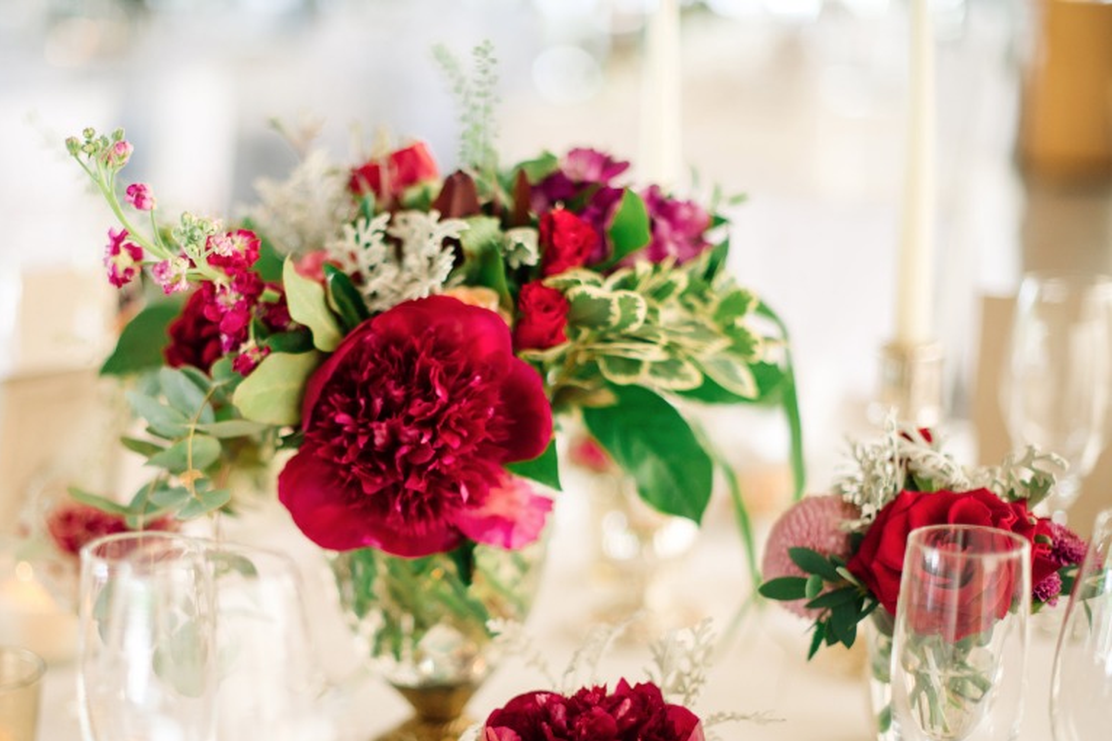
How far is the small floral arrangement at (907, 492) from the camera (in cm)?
87.5
